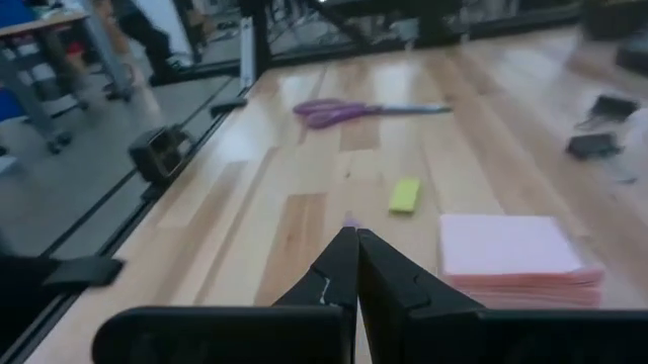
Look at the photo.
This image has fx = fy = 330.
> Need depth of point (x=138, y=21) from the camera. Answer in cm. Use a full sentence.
The camera is separated from point (x=138, y=21) by 66.5 centimetres.
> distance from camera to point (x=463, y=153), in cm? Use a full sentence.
The camera is separated from point (x=463, y=153) by 32.1 centimetres.
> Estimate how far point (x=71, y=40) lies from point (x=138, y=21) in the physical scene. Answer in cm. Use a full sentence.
The distance from point (x=138, y=21) to point (x=71, y=40) is 375.0 centimetres.
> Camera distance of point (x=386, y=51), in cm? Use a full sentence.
The z-distance from the camera to point (x=386, y=51) is 68.2 centimetres.
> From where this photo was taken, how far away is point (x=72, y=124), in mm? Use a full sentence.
From the viewpoint of this photo, point (x=72, y=124) is 3269 millimetres away.
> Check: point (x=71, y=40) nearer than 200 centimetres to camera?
No
